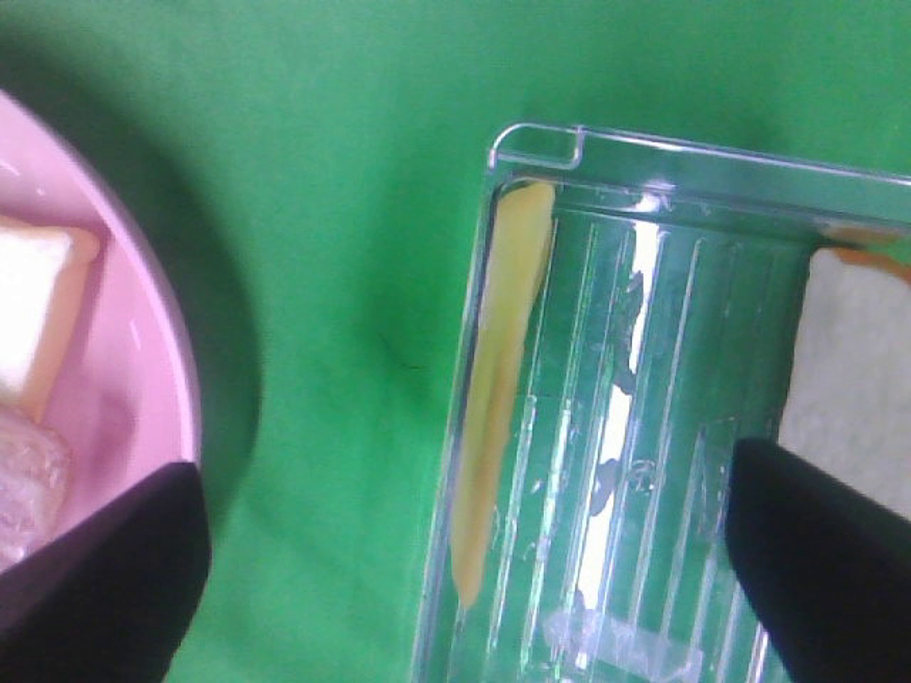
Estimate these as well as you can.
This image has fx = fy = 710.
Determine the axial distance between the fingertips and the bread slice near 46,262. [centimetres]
7.9 centimetres.
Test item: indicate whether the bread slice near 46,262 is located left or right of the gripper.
Left!
